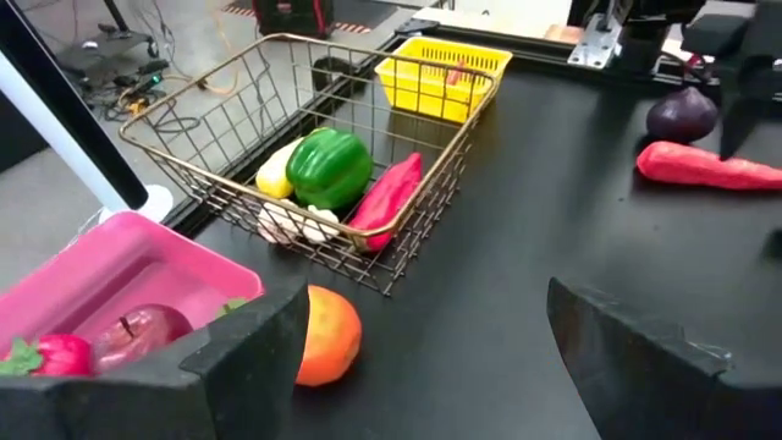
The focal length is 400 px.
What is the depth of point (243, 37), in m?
2.920
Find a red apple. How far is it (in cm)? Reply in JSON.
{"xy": [153, 324], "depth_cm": 27.1}
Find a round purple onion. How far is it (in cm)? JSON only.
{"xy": [682, 116], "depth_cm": 43.1}
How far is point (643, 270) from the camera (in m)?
0.353
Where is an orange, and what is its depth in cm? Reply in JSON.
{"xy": [332, 344], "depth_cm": 27.1}
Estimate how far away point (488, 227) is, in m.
0.403
